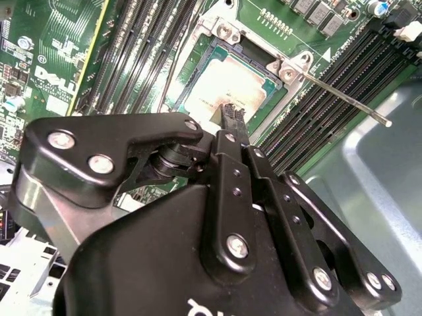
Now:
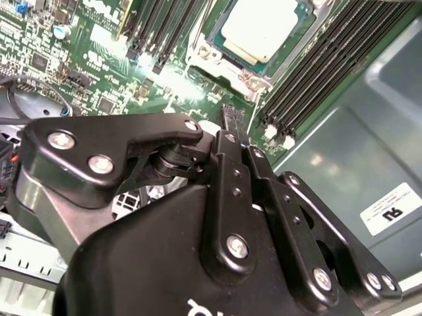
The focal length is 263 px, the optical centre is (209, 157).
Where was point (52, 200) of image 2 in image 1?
on the gripper
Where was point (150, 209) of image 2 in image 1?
on the gripper
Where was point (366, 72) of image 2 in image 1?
[344, 142]
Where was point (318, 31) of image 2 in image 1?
[291, 103]
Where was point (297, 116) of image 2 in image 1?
hidden
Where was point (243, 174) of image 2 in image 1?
on the gripper
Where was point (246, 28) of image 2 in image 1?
[210, 103]
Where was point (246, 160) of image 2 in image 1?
on the gripper
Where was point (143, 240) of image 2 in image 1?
on the gripper
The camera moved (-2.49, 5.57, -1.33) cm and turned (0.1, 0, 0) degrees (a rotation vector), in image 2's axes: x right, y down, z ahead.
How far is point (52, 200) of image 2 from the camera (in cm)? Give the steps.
Same point in image 1: it moves with the camera, so can't triangulate
Depth by eye ≈ 6.7 cm
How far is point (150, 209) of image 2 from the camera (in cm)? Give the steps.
Same point in image 1: it moves with the camera, so can't triangulate
Depth by eye ≈ 7.3 cm
